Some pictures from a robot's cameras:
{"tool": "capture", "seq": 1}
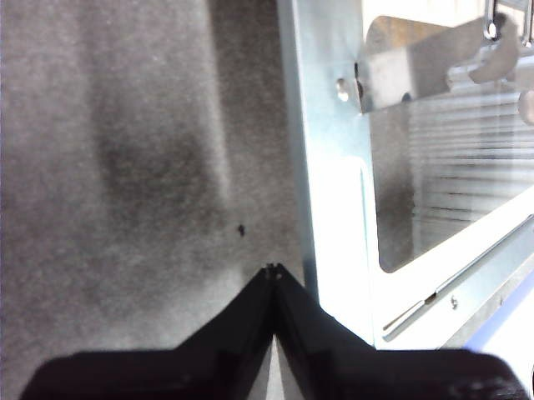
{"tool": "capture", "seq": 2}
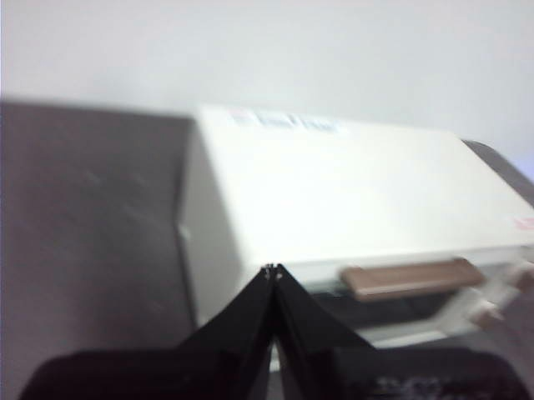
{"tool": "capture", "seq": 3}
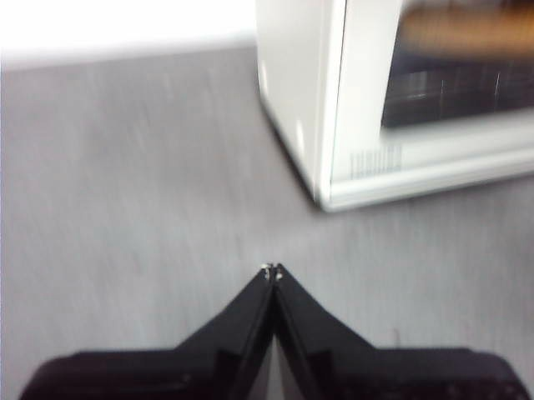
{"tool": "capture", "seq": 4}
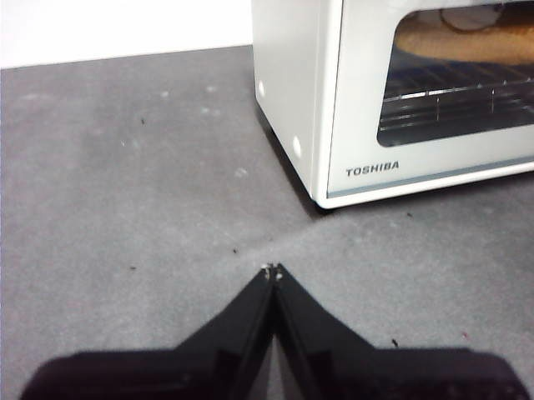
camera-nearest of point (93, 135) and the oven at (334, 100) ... the oven at (334, 100)
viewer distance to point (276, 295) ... 11 cm
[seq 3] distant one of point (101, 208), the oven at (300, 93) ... point (101, 208)
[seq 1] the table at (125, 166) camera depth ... 11 cm
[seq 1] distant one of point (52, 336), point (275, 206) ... point (275, 206)
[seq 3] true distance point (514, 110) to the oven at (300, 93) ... 16 cm
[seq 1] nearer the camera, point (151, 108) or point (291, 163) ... point (151, 108)
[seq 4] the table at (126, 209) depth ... 32 cm
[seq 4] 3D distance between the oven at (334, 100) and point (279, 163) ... 16 cm
